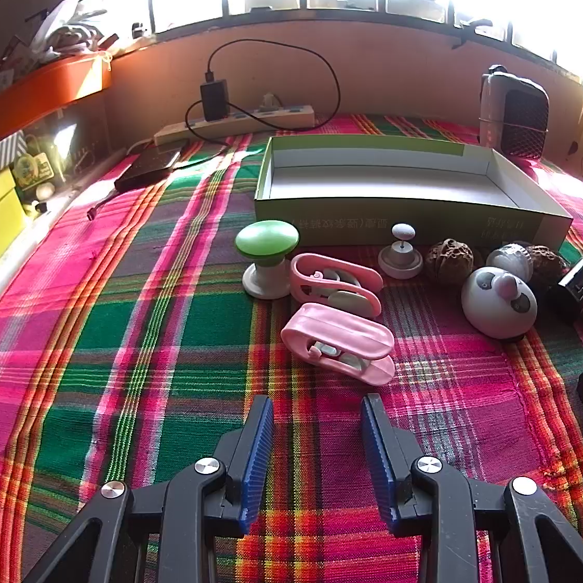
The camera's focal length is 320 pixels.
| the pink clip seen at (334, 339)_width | 24 millimetres |
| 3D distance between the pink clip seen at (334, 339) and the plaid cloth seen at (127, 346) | 113 millimetres |
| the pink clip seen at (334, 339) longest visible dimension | 48 millimetres |
